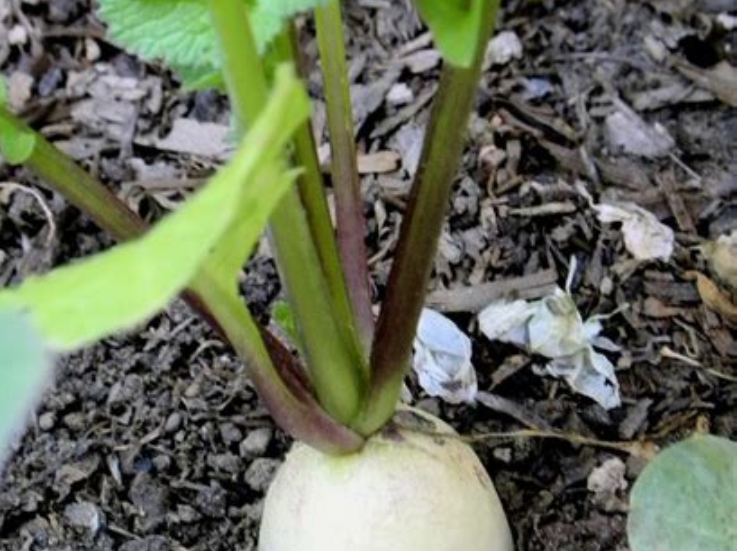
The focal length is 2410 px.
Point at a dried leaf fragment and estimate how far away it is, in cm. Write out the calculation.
Pixel: (638, 231)
Edge pixels: (600, 202), (671, 256)
Span in the image = √((671 − 600)² + (256 − 202)²) = 89 px
Real span ≈ 2.7 cm
Distance from the camera = focal length × real span / span in the image = 2410 × 2.7 / 89 = 73.1 cm
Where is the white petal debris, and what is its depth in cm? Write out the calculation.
Pixel: (557, 341)
Edge pixels: (494, 301), (620, 400)
Span in the image = √((620 − 494)² + (400 − 301)²) = 160 px
Real span ≈ 4.6 cm
Distance from the camera = focal length × real span / span in the image = 2410 × 4.6 / 160 = 69.3 cm
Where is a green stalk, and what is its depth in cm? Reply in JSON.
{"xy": [240, 51], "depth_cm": 53.4}
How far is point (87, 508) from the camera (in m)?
0.675
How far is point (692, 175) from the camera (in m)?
0.753
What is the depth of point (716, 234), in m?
0.734
